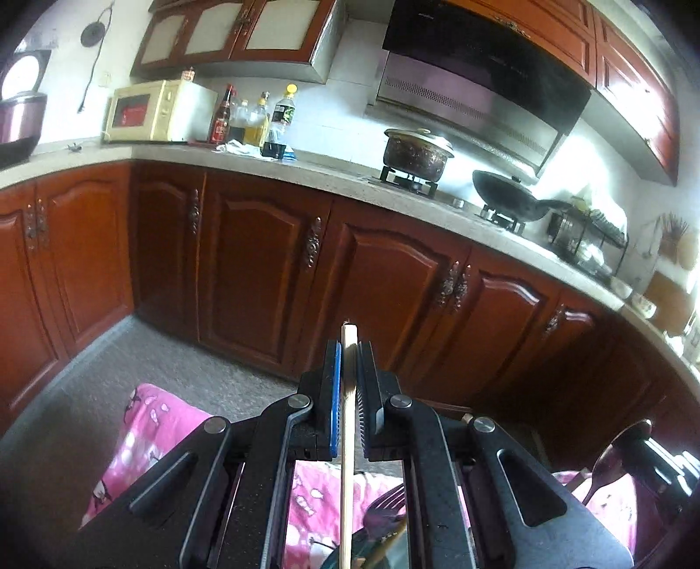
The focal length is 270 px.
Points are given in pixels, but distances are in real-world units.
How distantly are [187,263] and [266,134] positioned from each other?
557 millimetres

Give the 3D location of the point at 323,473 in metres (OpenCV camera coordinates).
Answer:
(-0.023, 0.192, 0.228)

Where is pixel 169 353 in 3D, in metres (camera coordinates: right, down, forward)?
(-0.739, 0.282, 0.932)

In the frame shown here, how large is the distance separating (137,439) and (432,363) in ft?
2.796

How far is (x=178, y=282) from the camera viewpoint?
0.860m

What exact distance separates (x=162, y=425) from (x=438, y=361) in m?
0.824

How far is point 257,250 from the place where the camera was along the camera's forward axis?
0.770 meters

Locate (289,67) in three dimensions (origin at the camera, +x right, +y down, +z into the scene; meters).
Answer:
(-0.227, -0.880, 0.801)

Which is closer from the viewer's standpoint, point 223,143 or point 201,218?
point 201,218

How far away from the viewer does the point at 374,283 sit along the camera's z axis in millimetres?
769

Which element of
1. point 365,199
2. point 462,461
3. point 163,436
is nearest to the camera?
point 462,461

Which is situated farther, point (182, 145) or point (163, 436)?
point (182, 145)

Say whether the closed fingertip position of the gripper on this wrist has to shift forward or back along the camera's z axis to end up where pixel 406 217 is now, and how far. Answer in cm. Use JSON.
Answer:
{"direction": "forward", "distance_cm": 55.0}

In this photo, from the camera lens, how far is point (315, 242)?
0.739 metres

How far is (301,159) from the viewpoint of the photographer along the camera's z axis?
3.508 feet

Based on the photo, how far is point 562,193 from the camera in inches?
39.51

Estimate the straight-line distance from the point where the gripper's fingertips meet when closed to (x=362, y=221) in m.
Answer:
0.607

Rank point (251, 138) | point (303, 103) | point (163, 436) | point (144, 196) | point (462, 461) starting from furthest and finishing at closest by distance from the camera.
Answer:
point (303, 103) > point (251, 138) > point (144, 196) > point (163, 436) > point (462, 461)

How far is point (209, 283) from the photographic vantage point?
2.763 feet

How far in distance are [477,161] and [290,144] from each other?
0.886 metres

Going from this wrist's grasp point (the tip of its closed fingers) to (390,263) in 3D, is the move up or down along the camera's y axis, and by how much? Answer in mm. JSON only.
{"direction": "up", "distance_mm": 98}

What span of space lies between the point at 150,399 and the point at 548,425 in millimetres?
1483

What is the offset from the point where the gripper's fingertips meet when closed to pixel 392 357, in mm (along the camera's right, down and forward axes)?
(153, 203, 740)

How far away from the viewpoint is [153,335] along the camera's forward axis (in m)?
0.969

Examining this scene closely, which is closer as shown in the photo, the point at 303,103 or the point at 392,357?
the point at 392,357

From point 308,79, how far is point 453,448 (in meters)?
1.334

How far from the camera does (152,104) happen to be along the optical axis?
72.3 centimetres
